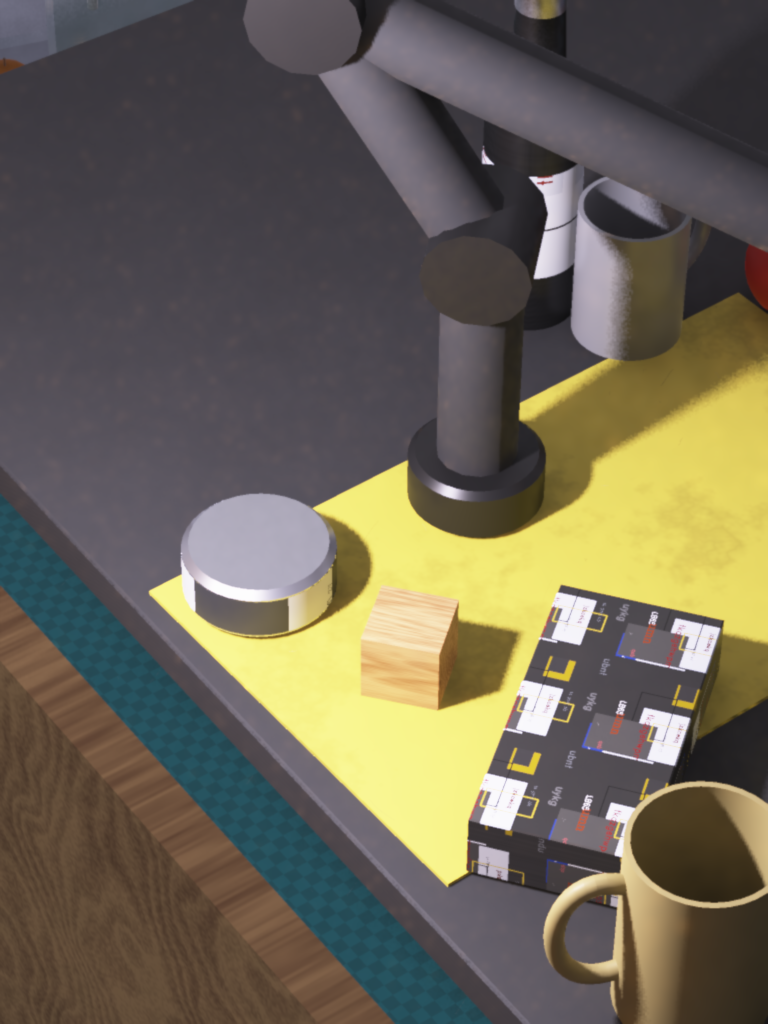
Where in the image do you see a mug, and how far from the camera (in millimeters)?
(630, 271), 1842 millimeters

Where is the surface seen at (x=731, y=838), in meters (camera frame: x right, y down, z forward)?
(0.166, 0.156, 1.510)

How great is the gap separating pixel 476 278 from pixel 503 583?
7.39 inches

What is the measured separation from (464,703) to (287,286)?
0.371 m

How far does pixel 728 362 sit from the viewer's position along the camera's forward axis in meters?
1.887

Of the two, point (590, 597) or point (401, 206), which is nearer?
point (590, 597)

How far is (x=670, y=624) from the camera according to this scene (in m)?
1.667

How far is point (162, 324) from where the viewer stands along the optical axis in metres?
1.914

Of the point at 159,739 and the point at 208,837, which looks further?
the point at 159,739

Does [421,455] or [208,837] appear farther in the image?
[421,455]

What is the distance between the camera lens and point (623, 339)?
1877 mm

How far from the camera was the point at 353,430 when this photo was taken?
1843mm

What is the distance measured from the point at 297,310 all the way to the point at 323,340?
3.3 centimetres

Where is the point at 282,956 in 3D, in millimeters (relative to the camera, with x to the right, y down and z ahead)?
(-33, 146, 1038)

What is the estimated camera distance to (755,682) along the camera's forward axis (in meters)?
1.691

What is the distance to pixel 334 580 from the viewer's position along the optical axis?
1725 millimetres

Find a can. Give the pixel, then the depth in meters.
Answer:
(259,565), 1.704 meters

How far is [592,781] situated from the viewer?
158.4 centimetres

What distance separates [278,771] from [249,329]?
35.5 centimetres
